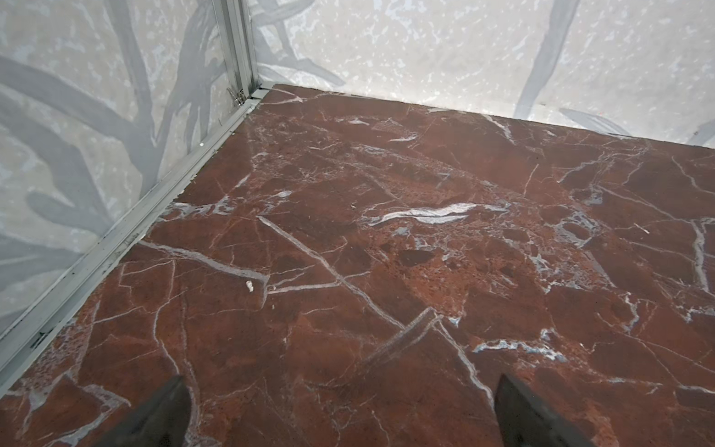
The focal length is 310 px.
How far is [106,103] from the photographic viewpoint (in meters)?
0.27

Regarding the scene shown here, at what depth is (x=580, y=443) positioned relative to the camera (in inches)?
2.72

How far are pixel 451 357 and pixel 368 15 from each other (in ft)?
1.22

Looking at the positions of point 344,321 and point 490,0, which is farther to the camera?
point 490,0

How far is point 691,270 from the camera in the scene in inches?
9.81

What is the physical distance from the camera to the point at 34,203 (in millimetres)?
226

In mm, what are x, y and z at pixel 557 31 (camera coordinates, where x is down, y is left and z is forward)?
(-203, -225, 358)

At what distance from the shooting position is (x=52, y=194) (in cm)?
23.7

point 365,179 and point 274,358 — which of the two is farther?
point 365,179

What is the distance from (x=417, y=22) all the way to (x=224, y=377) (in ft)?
1.31

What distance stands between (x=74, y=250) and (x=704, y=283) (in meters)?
0.51

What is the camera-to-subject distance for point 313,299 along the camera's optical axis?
0.21m

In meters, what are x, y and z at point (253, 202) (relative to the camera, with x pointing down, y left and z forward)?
(-0.017, 0.091, 0.263)

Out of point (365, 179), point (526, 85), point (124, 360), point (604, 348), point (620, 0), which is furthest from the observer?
point (526, 85)

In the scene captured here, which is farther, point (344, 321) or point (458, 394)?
point (344, 321)

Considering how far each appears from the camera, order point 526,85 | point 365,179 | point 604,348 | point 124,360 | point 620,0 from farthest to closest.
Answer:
point 526,85 → point 620,0 → point 365,179 → point 604,348 → point 124,360

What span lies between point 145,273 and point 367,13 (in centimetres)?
36.1

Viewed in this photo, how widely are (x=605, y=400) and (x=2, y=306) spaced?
1.326ft

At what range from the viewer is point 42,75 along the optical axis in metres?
0.22

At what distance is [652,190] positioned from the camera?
31.3 cm

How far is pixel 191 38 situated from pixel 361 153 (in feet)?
0.80

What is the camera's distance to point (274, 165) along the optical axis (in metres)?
0.30

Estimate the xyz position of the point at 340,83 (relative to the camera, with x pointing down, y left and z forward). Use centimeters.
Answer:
(-18.9, 2.5, 44.1)
